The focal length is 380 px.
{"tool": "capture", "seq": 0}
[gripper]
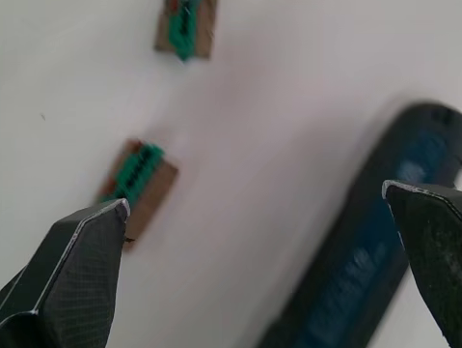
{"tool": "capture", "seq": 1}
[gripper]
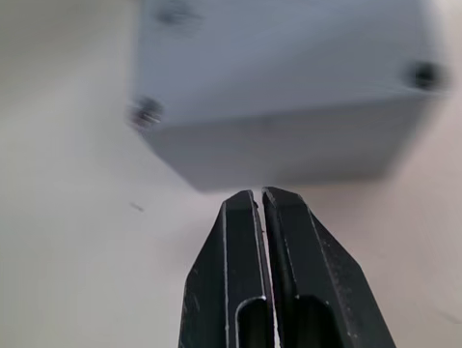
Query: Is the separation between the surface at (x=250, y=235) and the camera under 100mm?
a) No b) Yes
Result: b) Yes
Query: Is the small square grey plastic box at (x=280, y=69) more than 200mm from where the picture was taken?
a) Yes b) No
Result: b) No
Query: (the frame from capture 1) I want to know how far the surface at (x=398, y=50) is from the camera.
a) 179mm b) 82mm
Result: b) 82mm
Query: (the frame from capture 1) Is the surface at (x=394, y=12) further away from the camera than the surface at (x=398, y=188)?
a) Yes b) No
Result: b) No
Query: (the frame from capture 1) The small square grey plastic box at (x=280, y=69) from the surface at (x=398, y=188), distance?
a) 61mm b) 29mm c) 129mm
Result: a) 61mm
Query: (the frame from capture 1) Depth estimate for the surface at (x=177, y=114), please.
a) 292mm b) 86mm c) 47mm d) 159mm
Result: b) 86mm
